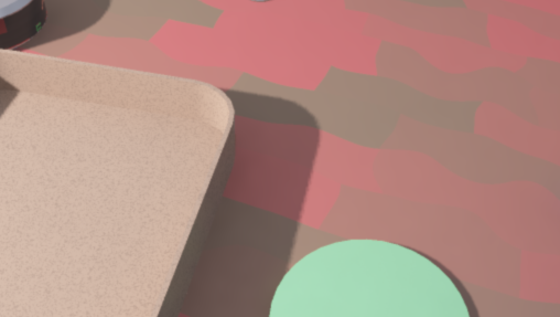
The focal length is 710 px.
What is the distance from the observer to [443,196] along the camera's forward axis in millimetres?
426

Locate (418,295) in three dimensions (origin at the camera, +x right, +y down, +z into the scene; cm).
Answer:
(7.3, 7.2, 37.3)

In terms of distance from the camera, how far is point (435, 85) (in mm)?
499

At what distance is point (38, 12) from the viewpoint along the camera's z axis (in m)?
0.52

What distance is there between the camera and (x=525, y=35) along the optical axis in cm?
54.4

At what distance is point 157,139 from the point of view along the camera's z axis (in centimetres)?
45.1

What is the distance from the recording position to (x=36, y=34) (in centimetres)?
52.7

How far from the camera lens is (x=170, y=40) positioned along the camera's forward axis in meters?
0.53

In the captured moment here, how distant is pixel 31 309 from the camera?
36.7 cm

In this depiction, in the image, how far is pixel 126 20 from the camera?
543mm

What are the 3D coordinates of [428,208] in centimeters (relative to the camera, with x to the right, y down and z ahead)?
(8.8, 3.0, 41.9)
